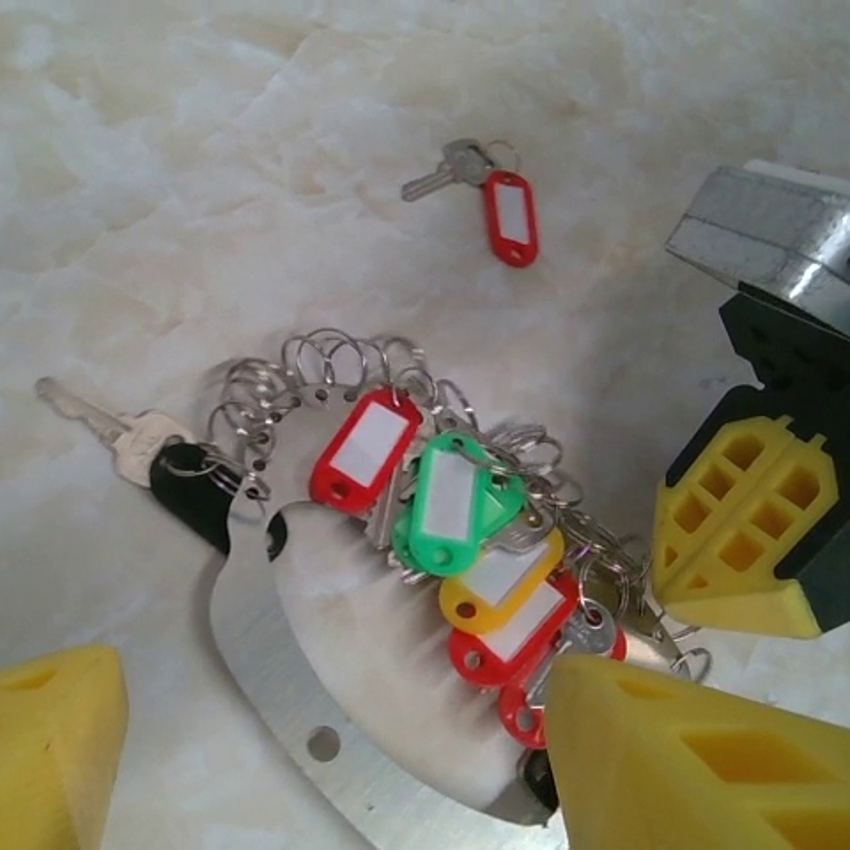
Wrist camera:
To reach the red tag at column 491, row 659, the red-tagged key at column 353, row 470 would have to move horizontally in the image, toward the right.
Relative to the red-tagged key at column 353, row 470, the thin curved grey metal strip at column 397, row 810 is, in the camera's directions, 1.2 centimeters right, 9.6 centimeters down and 2.4 centimeters back.
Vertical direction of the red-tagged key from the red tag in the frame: up
